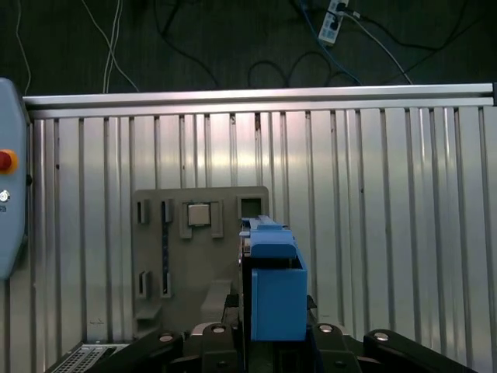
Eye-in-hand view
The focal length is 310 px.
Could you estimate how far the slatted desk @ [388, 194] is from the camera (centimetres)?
48.8 cm
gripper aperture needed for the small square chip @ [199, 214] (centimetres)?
3.2 cm
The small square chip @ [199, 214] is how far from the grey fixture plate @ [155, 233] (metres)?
0.075 m
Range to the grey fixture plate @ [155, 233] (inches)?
18.5 in
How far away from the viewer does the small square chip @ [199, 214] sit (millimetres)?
464 mm
